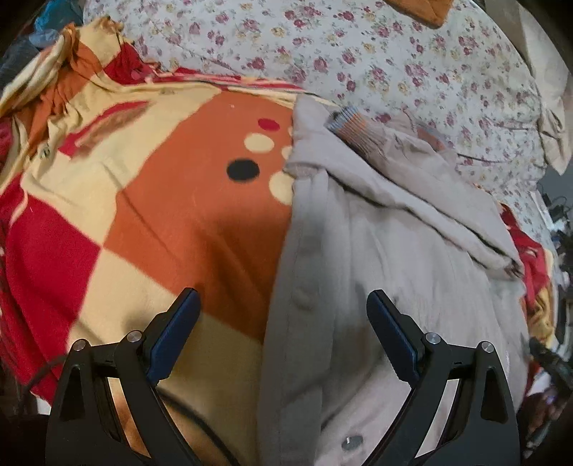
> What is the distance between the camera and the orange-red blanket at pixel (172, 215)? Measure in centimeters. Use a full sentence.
Looking through the camera, the orange-red blanket at pixel (172, 215) is about 14.1cm away.
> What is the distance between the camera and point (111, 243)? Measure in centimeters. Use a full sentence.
Looking through the camera, point (111, 243) is about 11.8cm away.
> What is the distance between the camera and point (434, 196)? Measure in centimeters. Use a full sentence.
Looking through the camera, point (434, 196) is about 19.8cm away.
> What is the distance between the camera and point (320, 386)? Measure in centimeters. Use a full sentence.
Looking through the camera, point (320, 386) is about 9.9cm away.
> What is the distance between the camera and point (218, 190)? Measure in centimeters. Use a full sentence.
Looking through the camera, point (218, 190) is about 16.1cm away.
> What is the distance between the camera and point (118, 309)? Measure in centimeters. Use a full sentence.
Looking through the camera, point (118, 309) is about 10.1cm away.
